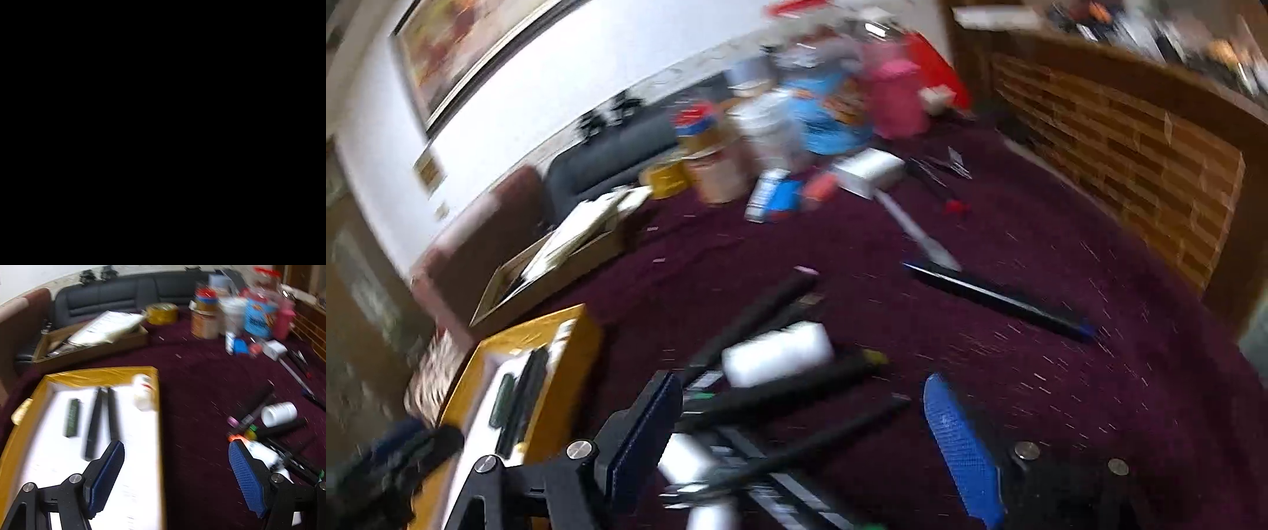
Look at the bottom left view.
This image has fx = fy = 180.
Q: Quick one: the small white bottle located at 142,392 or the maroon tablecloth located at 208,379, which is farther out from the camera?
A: maroon tablecloth
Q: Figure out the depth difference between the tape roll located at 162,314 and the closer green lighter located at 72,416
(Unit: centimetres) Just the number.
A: 28.1
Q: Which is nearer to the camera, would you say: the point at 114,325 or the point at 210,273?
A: point at 114,325
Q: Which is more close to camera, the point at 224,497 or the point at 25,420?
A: point at 224,497
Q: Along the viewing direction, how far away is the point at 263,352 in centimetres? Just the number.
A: 42.6
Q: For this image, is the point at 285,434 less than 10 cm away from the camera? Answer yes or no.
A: No.
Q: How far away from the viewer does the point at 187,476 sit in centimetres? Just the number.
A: 21.2
